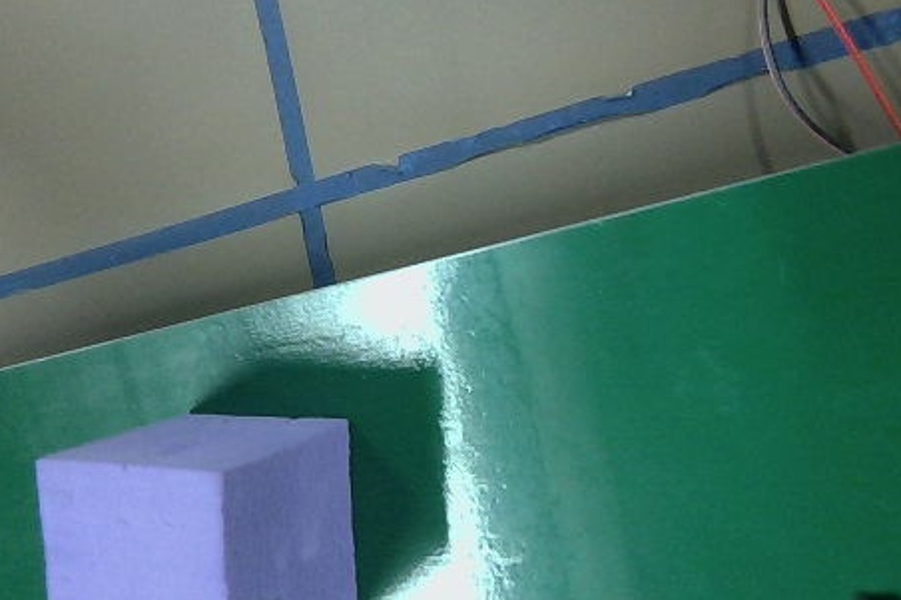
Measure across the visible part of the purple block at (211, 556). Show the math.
True size ~ 8.0 cm
Opposite edges: (46, 570), (352, 545)
Size in pixels = sqrt((352 - 46)**2 + (570 - 545)**2) = 307 px
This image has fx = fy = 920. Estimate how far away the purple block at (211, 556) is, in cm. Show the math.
Distance = focal length * true size / size in pixels = 920 * 8.0 / 307 = 24.0 cm
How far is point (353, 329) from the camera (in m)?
0.269
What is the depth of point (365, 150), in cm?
35.1
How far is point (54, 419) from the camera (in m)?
0.311
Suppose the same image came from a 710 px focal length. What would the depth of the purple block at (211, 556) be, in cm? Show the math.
Distance = focal length * true size / size in pixels = 710 * 8.0 / 307 = 18.5 cm
